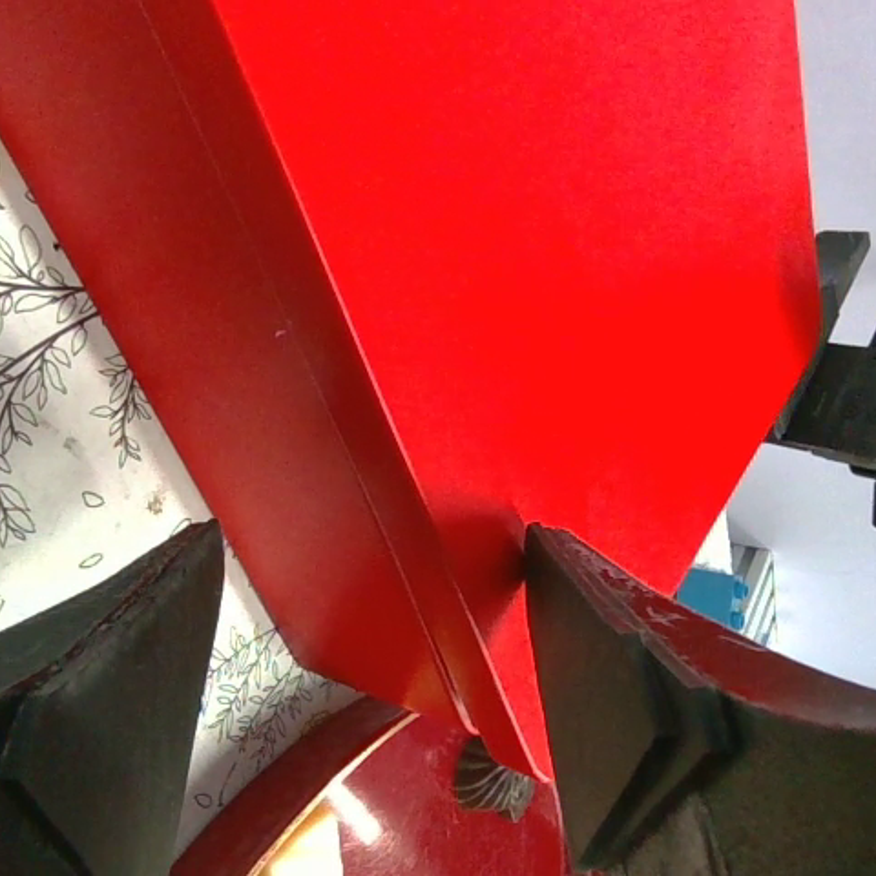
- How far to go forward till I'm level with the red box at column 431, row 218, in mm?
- approx. 31 millimetres
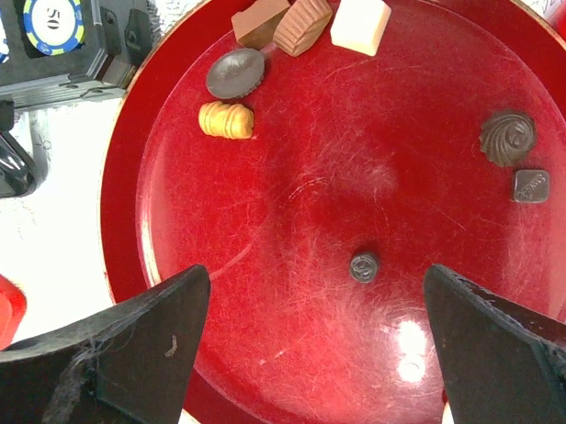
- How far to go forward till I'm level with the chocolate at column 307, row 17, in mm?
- approx. 140 millimetres
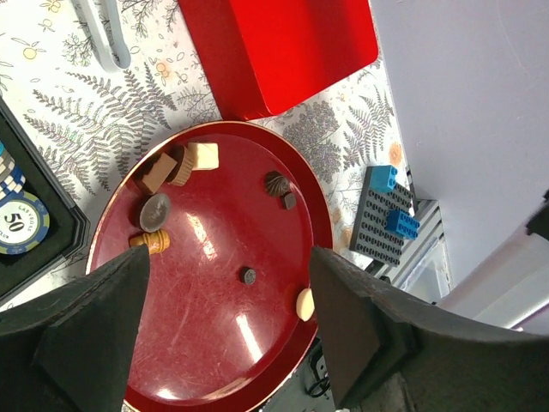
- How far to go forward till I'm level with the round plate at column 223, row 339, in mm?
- approx. 65 millimetres
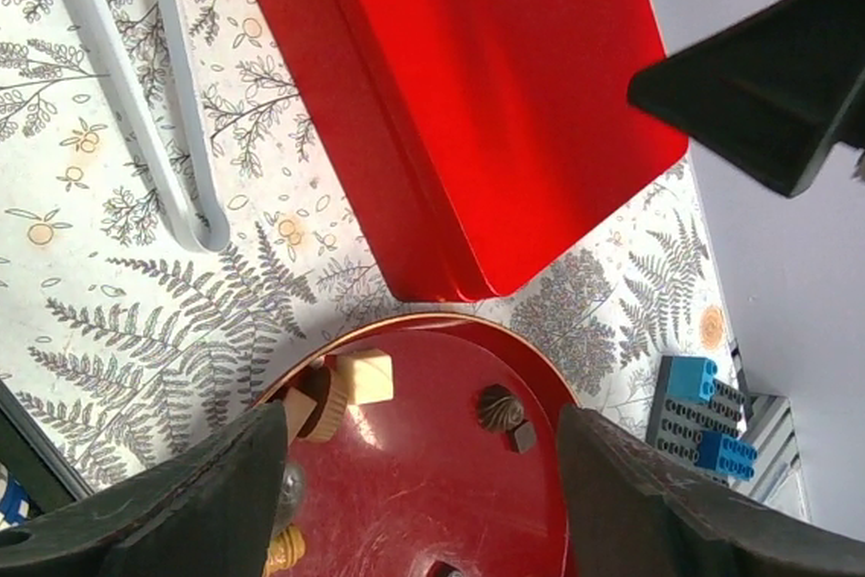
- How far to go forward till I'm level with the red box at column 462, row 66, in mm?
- approx. 201 millimetres
